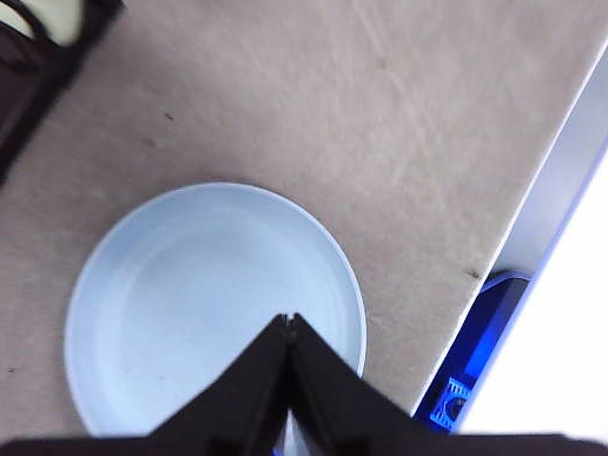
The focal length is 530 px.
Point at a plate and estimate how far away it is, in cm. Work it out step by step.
Pixel: (186, 281)
Opposite edges: (65, 338), (347, 259)
Size in pixels = √((347 − 65)² + (338 − 259)²) = 293 px
Real size ≈ 19.7 cm
Depth = focal length × real size / size in pixels = 530 × 19.7 / 293 = 35.6 cm
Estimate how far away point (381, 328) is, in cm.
35.6
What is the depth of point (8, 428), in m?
0.378
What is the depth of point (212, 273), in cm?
37.4
